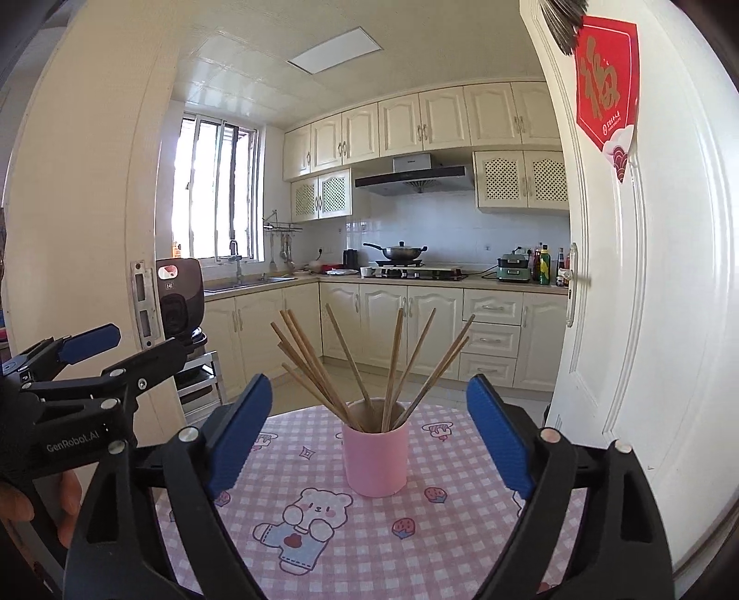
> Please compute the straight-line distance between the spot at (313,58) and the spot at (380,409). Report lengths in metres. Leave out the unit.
2.04
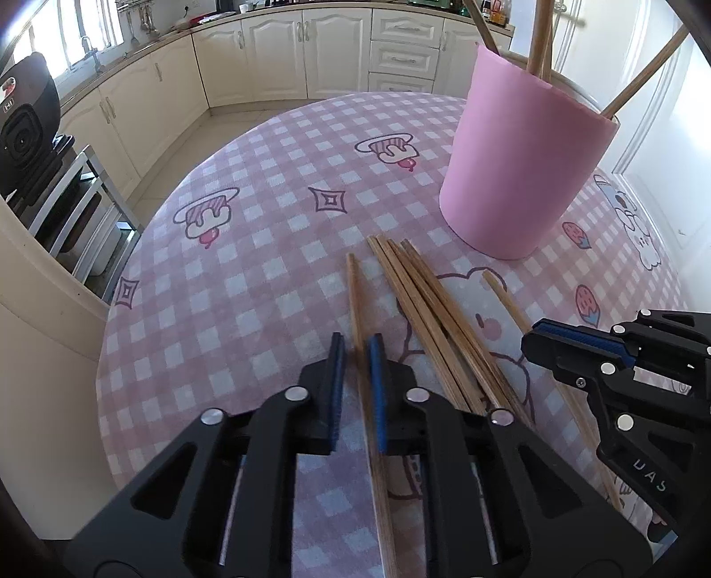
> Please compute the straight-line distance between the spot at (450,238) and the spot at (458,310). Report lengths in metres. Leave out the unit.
0.05
